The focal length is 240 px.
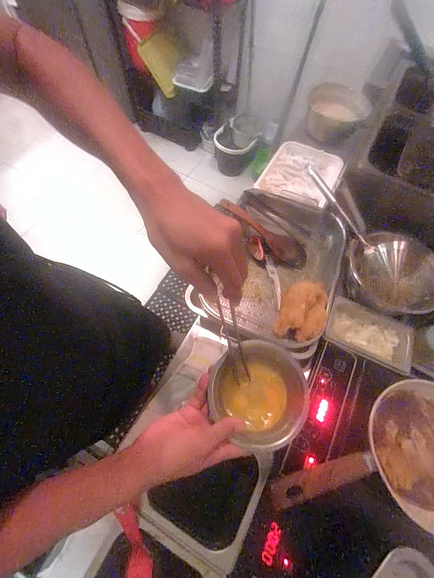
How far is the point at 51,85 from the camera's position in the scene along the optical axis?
0.255 metres

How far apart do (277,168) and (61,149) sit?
0.610m

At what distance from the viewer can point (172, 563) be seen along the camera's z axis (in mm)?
343

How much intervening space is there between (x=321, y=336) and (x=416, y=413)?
0.196 meters

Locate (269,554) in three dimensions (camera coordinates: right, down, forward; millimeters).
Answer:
(75, 383, 351)

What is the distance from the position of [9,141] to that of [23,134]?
0.073 ft

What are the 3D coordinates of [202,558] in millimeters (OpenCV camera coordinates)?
(-20, 377, 341)

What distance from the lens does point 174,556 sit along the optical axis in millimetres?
346

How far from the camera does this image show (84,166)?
0.332 m

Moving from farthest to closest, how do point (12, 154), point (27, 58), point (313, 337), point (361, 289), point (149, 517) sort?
point (361, 289), point (313, 337), point (149, 517), point (12, 154), point (27, 58)

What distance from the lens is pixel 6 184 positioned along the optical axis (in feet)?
1.115

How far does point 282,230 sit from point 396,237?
0.255 metres

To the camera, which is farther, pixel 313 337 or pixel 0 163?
pixel 313 337

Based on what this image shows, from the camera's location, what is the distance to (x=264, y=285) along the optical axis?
1.975 ft

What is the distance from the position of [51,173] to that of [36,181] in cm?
2.6

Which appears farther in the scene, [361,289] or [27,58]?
[361,289]

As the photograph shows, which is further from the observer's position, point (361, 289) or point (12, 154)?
point (361, 289)

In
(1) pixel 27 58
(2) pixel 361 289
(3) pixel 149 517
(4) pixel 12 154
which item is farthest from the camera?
(2) pixel 361 289

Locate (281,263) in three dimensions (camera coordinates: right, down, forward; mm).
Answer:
(168, -67, 635)

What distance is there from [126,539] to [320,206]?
758 millimetres

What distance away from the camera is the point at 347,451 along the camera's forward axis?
39.6 cm

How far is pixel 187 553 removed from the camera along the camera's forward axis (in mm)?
345

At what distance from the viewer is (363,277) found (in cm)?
53.9
